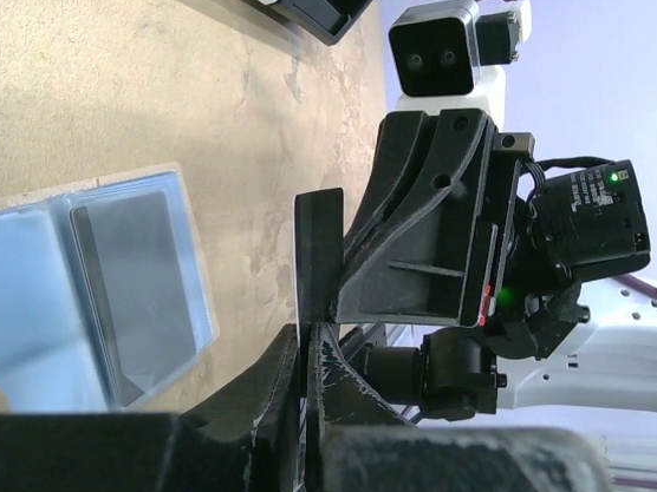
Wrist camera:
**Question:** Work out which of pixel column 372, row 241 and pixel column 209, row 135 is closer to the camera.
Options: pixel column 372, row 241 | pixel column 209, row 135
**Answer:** pixel column 372, row 241

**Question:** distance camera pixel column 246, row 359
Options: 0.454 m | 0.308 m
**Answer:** 0.308 m

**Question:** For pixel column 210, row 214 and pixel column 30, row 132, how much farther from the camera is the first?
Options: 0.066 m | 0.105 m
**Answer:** 0.105 m

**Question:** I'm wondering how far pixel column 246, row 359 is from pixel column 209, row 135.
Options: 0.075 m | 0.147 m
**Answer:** 0.147 m

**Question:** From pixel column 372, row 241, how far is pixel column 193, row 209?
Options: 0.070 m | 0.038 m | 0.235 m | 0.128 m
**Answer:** 0.128 m

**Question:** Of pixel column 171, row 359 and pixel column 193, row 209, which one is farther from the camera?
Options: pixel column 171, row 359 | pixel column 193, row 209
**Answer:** pixel column 193, row 209

